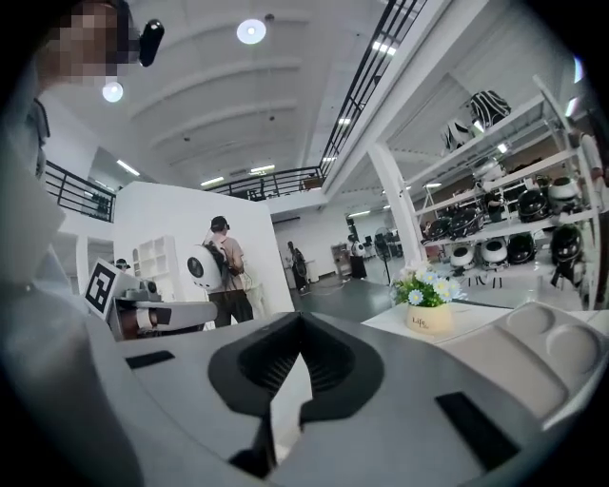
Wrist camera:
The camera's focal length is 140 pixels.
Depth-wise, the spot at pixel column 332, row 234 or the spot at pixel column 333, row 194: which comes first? The spot at pixel column 333, row 194 is closer.
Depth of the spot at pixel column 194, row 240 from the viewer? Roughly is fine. 2.2 metres from the camera.
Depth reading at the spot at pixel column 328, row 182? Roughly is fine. Looks like 3.6 metres.
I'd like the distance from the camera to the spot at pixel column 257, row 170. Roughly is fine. Estimated at 6.8 metres.
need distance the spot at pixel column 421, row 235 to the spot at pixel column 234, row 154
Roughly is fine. 7.3 metres or so.
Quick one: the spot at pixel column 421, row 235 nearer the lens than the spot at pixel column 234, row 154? Yes
